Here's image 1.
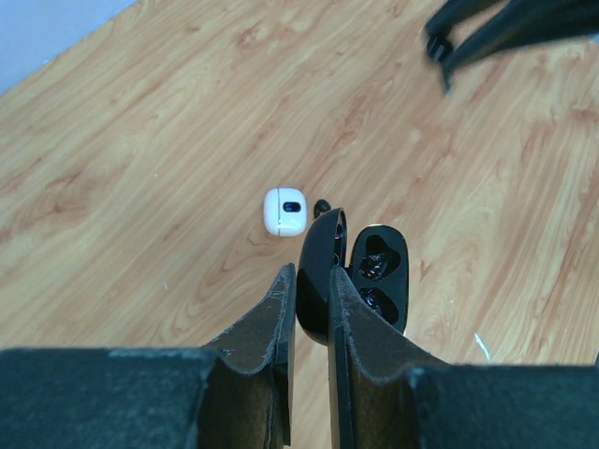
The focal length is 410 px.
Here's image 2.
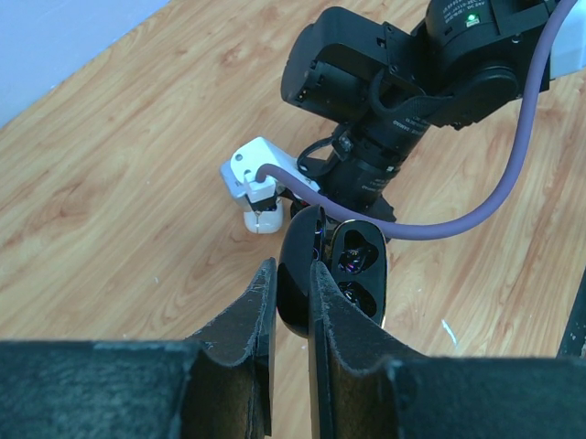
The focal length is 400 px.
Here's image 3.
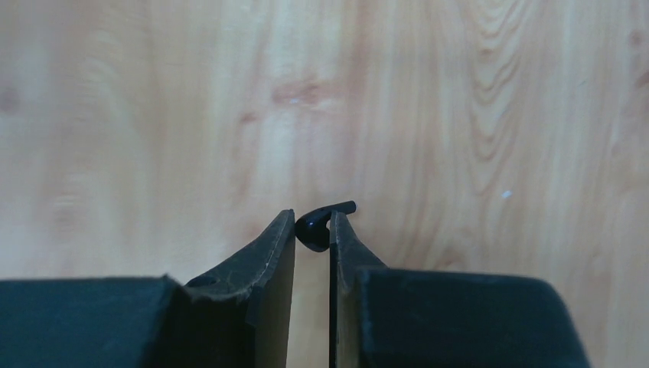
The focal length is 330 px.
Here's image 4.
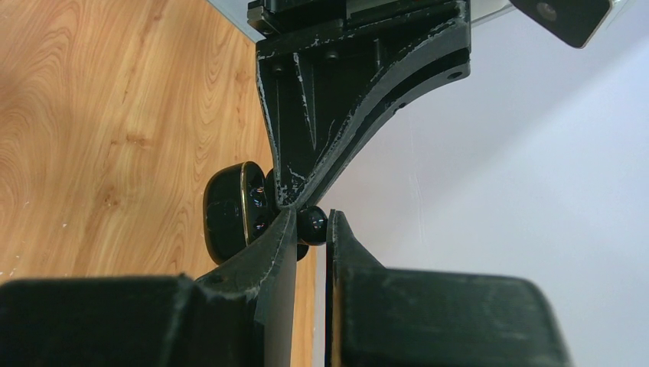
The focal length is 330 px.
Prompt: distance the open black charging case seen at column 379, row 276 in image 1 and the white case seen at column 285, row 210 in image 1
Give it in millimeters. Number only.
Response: 275

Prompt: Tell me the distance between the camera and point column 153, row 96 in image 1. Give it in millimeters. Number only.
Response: 491

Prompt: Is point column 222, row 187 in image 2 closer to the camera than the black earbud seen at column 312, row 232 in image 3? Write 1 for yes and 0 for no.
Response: 0

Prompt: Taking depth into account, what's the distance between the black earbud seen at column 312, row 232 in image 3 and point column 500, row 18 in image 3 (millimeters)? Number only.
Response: 149

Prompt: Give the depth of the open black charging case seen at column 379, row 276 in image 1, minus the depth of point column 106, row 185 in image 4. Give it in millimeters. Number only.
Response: -248

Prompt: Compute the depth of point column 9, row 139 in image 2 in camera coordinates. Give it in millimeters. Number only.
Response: 498

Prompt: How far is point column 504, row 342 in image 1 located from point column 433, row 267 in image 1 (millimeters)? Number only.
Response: 106

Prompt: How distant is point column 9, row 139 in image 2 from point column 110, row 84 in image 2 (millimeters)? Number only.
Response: 144

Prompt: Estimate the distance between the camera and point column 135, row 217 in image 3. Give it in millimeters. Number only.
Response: 178

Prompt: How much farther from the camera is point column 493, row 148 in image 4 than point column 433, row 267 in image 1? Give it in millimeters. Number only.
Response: 151

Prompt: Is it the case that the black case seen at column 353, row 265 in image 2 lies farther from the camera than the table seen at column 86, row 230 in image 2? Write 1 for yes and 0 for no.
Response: 0

